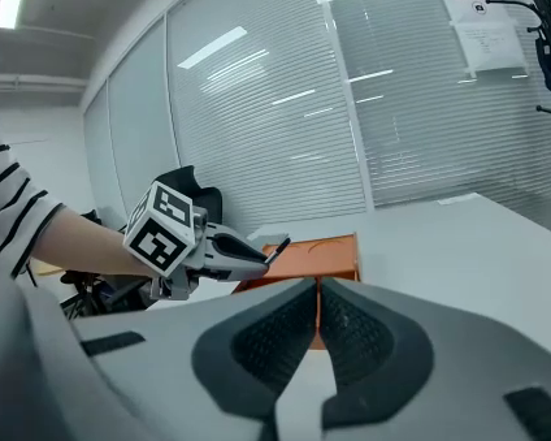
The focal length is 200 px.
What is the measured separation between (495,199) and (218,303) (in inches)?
41.31

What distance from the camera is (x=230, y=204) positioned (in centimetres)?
113.8

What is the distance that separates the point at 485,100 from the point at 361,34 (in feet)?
1.990

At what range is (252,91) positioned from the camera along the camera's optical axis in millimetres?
845

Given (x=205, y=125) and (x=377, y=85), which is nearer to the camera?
(x=377, y=85)

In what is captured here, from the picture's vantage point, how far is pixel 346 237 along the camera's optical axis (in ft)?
1.499

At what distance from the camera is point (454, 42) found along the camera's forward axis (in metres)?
0.370

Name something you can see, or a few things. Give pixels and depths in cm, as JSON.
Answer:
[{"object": "box", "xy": [320, 254], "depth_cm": 42.9}]

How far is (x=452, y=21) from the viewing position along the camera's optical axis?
12.75 inches

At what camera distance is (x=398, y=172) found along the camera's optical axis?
2.271 ft

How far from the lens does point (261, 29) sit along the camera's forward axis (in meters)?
0.706

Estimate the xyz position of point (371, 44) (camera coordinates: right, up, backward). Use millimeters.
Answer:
(373, 720, -541)

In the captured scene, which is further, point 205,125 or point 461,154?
point 205,125

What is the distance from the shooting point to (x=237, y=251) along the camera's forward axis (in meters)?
0.330

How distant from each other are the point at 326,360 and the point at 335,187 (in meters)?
0.701

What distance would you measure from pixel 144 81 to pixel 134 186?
88.1cm

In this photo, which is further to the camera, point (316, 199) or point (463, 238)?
point (316, 199)

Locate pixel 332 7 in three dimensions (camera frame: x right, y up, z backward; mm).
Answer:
(209, 945, -534)
